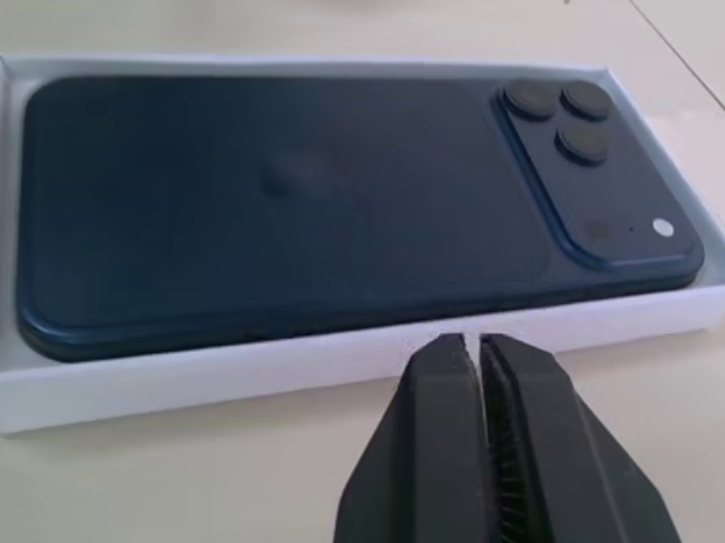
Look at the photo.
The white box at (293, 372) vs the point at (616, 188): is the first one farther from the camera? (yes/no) no
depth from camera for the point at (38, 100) About 156 millimeters from the camera.
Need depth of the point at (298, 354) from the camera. It's 131 millimeters away.
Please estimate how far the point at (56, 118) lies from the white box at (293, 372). Straight line: 79 millimeters.
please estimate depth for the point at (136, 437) It's roughly 130 millimeters from the lens.
